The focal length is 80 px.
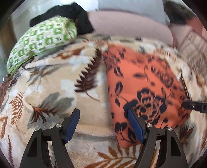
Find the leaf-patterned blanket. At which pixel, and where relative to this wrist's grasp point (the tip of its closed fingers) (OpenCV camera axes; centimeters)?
(58, 82), offset (-13.4, -5.2, 7.9)

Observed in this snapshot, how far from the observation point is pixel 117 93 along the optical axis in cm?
14.3

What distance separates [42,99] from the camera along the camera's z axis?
0.173m

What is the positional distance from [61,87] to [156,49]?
0.503 m

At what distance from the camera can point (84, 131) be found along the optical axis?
0.128 metres

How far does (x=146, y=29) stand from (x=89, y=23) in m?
0.353

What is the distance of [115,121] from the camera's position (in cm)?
12.3

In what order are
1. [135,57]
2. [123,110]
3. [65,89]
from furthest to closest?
[135,57], [65,89], [123,110]

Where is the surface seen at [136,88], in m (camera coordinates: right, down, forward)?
(0.060, -0.001, 0.135)

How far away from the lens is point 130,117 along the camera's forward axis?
4.04 inches

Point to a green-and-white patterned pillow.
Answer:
[41, 38]

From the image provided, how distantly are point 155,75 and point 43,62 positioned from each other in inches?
15.62

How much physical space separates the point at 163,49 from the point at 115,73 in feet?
1.557

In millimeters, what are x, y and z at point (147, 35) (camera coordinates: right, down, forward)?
(284, -339, 359)

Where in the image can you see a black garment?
(77, 17)

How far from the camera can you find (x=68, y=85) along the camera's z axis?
20.5cm

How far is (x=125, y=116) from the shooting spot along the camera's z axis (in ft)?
0.378

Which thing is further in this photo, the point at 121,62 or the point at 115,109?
the point at 121,62

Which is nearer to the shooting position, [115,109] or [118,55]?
[115,109]

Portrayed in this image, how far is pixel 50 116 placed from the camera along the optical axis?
0.467 ft
